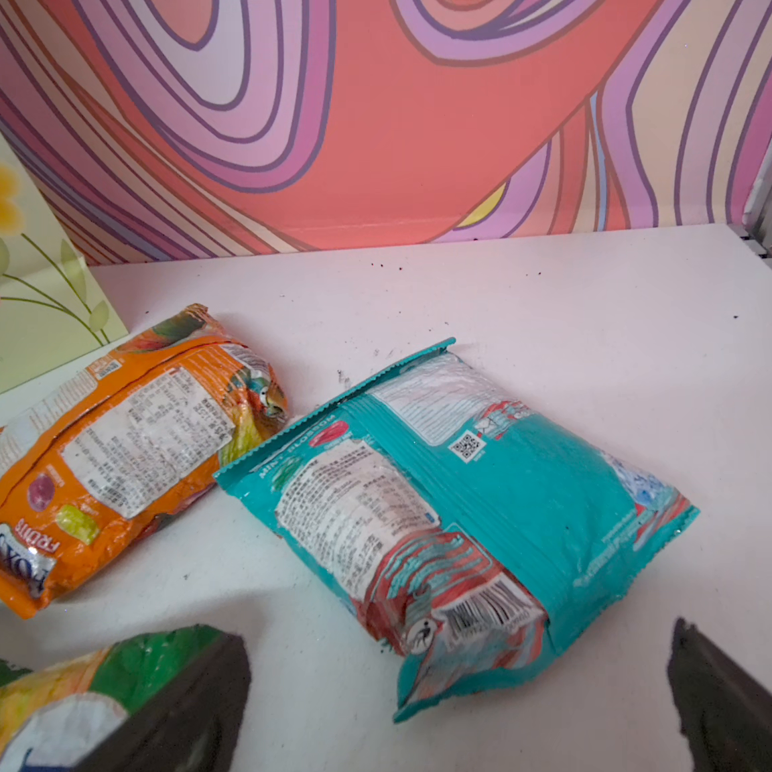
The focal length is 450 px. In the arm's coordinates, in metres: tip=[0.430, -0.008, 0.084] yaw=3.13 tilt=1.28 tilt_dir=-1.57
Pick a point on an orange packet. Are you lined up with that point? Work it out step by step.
Orange packet: pixel (112, 446)
Going straight down, the gripper lands at: (458, 748)
Error right in the image ≈ -0.147 m
Error up in the image ≈ 0.098 m
Image right, in the arm's axes = (cos(yaw), sin(yaw)) = (cos(3.13), sin(3.13)) = (-1.000, 0.012)
Image up, in the arm's axes = (-sin(yaw), cos(yaw)) = (-0.012, -1.000)
Move = error right × image right + error up × image up = -0.147 × (-1.000, 0.012) + 0.098 × (-0.012, -1.000) = (0.146, -0.100) m
Target = tip + move = (0.430, -0.008) + (0.146, -0.100) = (0.576, -0.108) m
Distance to move = √(0.146² + (-0.100)²) = 0.177 m
Lined up (within 0.02 m)? 0.177 ≥ 0.02, so no
